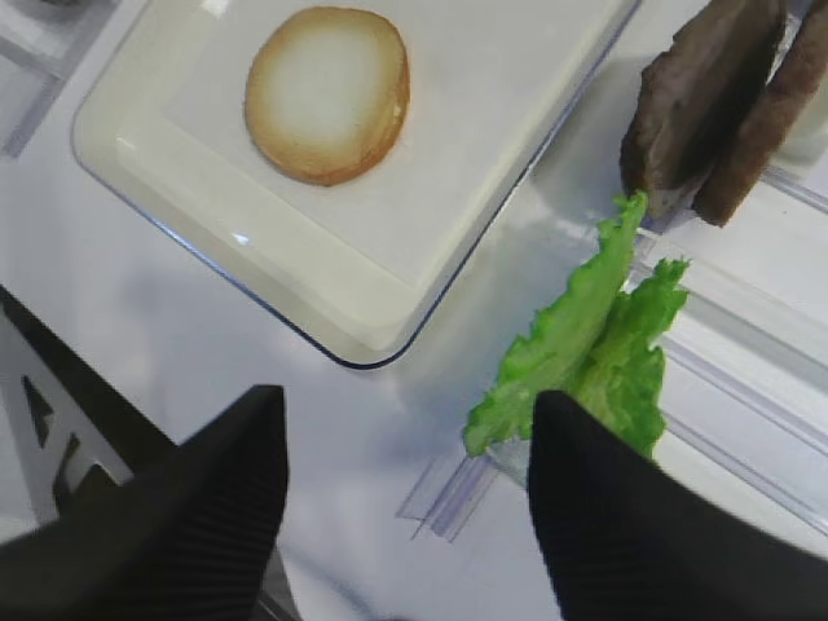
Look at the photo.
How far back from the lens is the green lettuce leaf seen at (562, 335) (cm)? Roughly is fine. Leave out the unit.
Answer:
20
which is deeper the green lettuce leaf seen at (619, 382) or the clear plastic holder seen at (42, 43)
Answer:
clear plastic holder
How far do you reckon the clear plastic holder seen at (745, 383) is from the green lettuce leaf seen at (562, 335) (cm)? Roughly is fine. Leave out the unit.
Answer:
13
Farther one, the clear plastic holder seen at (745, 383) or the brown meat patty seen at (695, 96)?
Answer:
clear plastic holder
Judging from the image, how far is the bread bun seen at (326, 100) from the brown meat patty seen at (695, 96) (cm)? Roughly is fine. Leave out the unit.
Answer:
19
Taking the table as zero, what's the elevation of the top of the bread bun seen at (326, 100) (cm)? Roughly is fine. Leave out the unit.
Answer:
2
